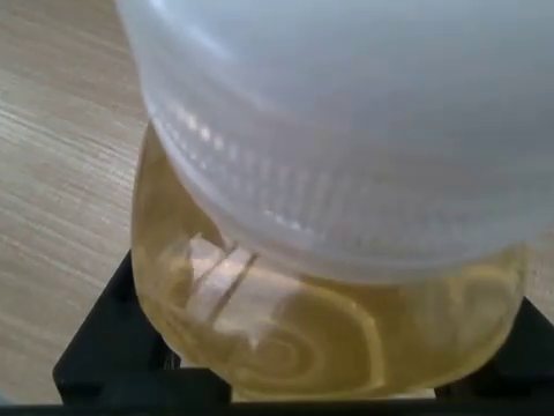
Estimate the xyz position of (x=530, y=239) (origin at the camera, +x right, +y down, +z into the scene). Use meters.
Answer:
(0.133, 0.017, 0.203)

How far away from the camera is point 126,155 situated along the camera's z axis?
225 millimetres

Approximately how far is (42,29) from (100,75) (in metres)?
0.074

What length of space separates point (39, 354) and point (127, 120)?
5.62 inches

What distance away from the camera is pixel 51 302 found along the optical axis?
18.9 centimetres

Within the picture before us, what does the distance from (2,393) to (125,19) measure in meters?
0.248

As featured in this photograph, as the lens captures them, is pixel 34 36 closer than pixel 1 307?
No

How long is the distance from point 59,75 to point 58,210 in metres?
0.107

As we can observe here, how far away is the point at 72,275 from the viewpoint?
0.195 meters

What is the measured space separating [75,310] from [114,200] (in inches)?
2.49

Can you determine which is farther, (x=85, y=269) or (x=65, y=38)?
(x=65, y=38)

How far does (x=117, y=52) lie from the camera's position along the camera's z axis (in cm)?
26.1

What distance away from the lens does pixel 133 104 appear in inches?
9.51

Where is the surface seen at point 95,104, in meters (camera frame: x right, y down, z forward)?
(-0.121, -0.069, 0.242)

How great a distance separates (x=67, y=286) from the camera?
0.193m

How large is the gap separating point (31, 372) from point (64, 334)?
0.072 feet

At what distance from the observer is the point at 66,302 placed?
18.9 centimetres

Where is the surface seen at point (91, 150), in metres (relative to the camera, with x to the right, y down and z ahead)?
(-0.115, -0.036, 0.227)

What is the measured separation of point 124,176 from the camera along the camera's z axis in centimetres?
22.0

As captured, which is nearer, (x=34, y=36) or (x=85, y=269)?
(x=85, y=269)

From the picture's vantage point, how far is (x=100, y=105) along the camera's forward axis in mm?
241
